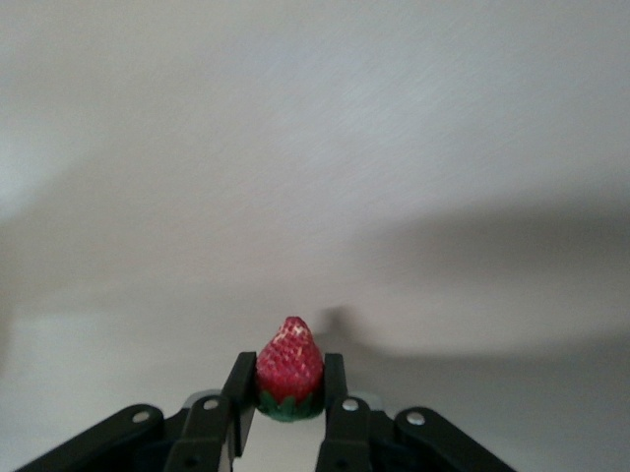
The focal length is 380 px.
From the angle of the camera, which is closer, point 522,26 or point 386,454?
point 386,454

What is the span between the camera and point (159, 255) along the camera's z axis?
0.705ft

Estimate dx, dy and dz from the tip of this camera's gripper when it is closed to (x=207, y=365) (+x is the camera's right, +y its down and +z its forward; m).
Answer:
(-0.052, 0.013, 0.052)

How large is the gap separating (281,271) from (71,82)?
0.553 feet

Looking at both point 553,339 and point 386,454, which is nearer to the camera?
point 386,454

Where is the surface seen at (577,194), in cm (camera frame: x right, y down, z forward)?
(9.4, -1.6, 13.6)

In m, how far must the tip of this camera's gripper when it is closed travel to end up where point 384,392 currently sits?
0.05

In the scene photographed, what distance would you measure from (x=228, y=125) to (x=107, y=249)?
0.11 meters

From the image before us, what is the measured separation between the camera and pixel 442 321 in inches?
6.37

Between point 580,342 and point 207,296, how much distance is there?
173 mm

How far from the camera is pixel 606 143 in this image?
0.430 feet

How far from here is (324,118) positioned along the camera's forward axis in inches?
6.58

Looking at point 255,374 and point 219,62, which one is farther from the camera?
point 219,62

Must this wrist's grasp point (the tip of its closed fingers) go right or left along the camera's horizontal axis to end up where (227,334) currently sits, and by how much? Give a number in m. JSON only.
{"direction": "left", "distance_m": 0.038}

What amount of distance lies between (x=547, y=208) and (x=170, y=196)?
0.18m

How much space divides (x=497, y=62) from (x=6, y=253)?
1.061 feet

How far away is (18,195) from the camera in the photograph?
0.25m

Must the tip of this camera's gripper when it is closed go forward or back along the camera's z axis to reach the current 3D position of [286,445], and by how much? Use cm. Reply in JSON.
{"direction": "forward", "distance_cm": 3.9}

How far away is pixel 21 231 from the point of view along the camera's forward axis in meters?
0.26

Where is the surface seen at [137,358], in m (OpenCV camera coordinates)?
(-0.113, 0.076, 0.236)

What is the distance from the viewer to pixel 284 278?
0.615 feet

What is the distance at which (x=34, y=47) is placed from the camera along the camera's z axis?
0.742 feet

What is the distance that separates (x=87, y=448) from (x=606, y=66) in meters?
0.20

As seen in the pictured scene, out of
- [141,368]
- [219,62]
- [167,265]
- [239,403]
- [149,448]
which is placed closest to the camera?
[149,448]

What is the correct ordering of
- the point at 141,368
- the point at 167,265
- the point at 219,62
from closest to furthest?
the point at 219,62 < the point at 167,265 < the point at 141,368

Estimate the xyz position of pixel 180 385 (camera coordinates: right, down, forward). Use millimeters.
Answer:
(-82, 89, 226)

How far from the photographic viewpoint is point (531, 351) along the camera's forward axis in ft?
0.49
